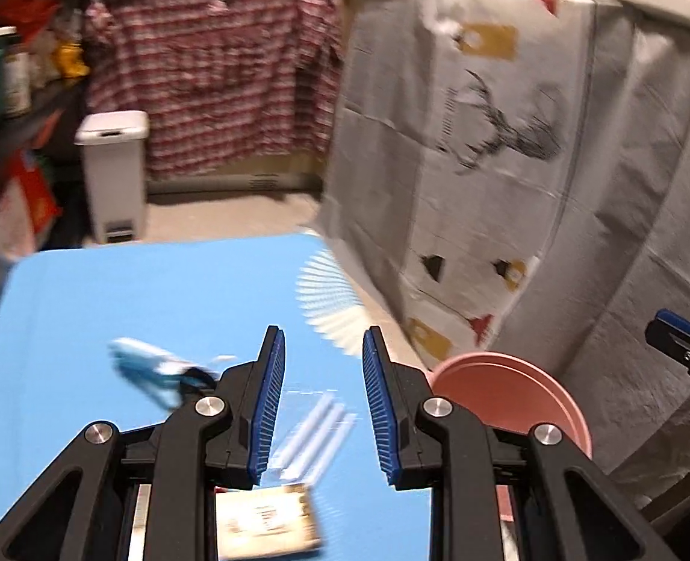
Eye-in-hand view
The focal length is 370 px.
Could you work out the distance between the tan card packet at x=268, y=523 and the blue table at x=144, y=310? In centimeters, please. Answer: 27.6 cm
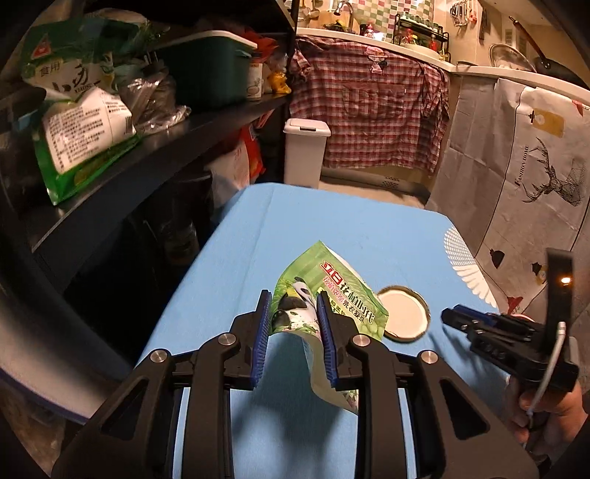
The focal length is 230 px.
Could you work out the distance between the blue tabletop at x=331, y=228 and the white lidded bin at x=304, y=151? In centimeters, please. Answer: 65.0 cm
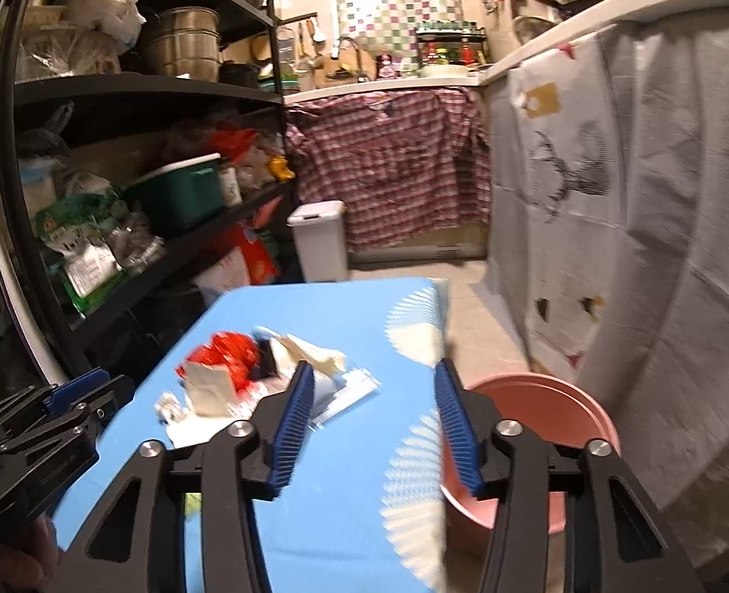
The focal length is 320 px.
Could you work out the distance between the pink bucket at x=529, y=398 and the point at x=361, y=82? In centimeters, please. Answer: 162.9 cm
